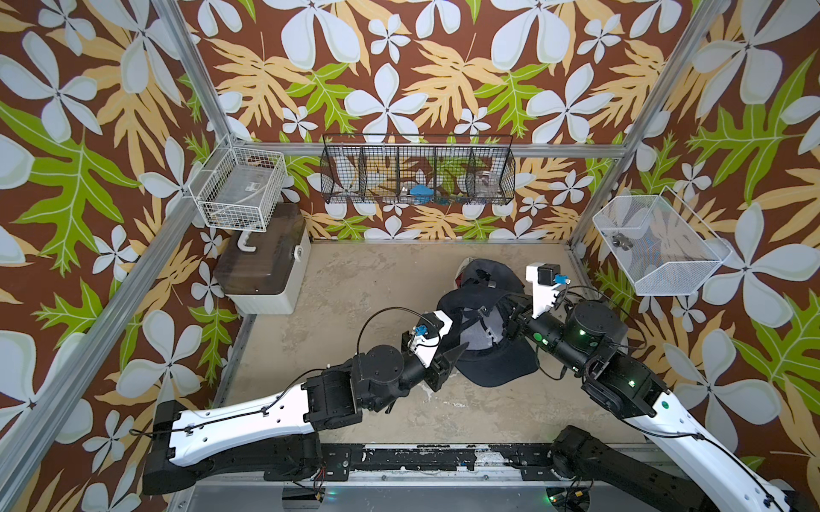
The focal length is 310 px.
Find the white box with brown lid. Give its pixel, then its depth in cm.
(259, 272), 93.6 cm
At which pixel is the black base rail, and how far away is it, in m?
(534, 461), 0.759 m
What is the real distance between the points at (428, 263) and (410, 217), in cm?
18.6
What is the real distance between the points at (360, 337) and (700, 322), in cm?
78.8
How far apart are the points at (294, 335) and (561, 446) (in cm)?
77.3
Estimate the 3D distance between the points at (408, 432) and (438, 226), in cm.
73.4
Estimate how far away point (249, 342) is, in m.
0.976
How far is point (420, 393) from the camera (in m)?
0.870
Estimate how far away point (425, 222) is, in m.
1.207
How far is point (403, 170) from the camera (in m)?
0.989
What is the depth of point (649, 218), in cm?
87.8
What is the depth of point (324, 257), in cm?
118.9
